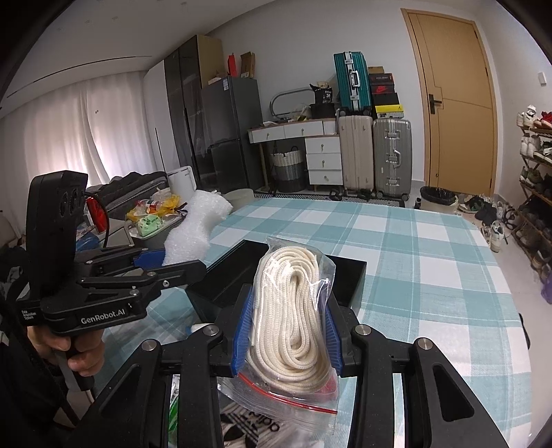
The 3D distance between the spot at (x=337, y=160) and the spot at (x=222, y=159) comes to 139 centimeters.
A straight line from the spot at (x=201, y=78) to the spot at (x=414, y=181) would be 281 centimeters long.
The depth offset of the spot at (x=222, y=159) relative to the spot at (x=414, y=181) is 41 centimeters.
In this image, the depth of the spot at (x=337, y=160) is roughly 185 centimeters.
The distance of the spot at (x=446, y=108) from the spot at (x=353, y=308) is about 244 centimeters.
From where the picture was taken, the spot at (x=201, y=78) is about 190 centimeters away.
